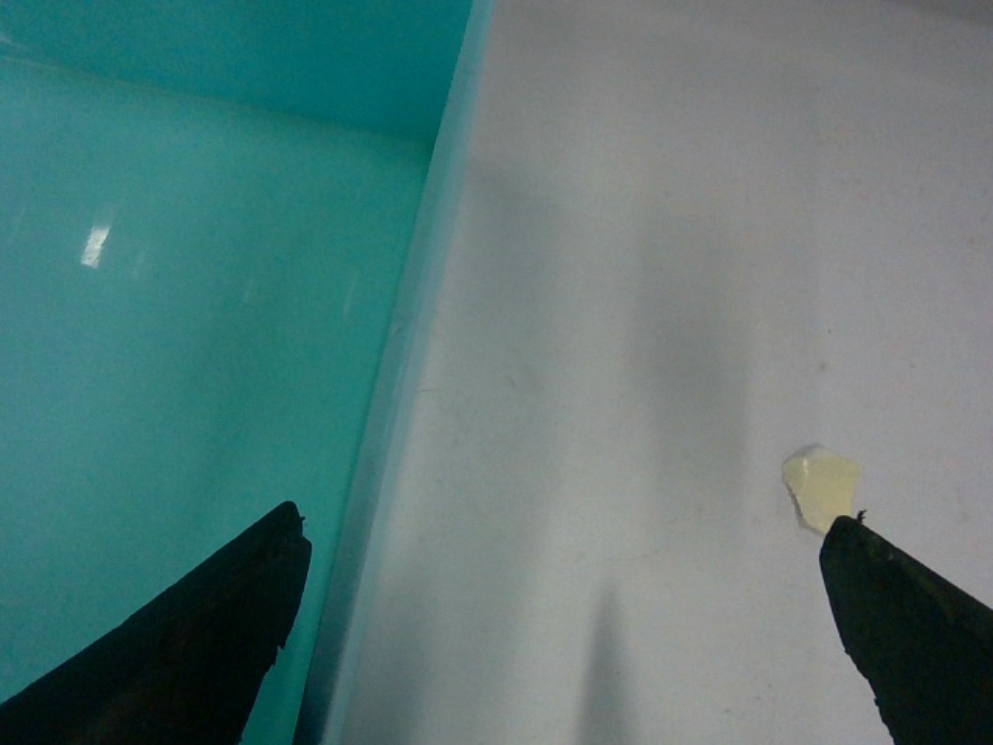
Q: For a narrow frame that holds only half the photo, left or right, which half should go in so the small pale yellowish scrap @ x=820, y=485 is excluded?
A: Left
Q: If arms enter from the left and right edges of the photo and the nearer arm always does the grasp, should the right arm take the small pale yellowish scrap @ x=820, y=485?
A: Yes
